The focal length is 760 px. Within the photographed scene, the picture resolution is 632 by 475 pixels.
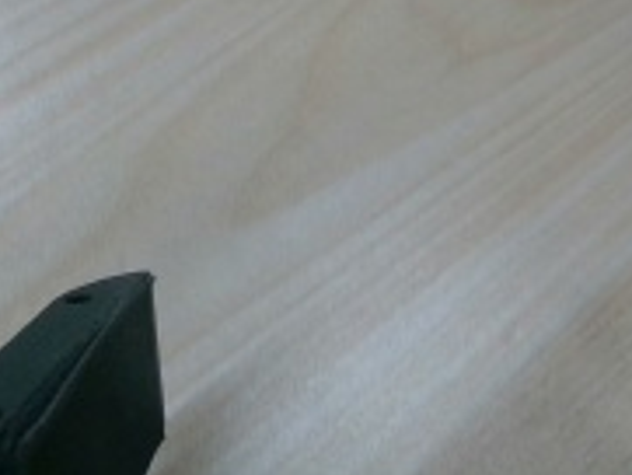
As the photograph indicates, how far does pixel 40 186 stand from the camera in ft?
0.456

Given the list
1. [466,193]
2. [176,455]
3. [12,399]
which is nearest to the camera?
[12,399]

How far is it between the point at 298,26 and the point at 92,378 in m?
0.102

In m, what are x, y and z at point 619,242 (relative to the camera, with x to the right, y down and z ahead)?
(0.054, 0.001, 0.131)

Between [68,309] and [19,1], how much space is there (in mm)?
102

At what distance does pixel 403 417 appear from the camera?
0.378 ft

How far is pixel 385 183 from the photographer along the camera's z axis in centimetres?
13.8

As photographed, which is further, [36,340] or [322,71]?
[322,71]

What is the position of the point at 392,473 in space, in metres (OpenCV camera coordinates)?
(0.012, 0.035, 0.111)

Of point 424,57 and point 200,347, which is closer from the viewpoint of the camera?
point 200,347

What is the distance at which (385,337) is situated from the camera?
0.122 m

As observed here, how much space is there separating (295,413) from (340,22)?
0.084 m

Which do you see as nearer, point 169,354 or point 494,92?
point 169,354

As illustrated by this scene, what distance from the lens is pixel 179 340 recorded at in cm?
12.3

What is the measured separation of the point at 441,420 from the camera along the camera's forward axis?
11.5 centimetres

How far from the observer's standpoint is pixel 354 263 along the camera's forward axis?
129 mm

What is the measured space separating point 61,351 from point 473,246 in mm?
76

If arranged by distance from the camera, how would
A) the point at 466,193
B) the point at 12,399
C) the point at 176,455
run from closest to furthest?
the point at 12,399 < the point at 176,455 < the point at 466,193

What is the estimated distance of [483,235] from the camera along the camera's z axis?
0.132m

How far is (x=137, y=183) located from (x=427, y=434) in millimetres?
68

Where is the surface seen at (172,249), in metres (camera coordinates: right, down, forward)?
(-0.024, 0.002, 0.132)

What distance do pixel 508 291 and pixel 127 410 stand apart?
68mm

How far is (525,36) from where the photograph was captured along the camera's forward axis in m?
0.157
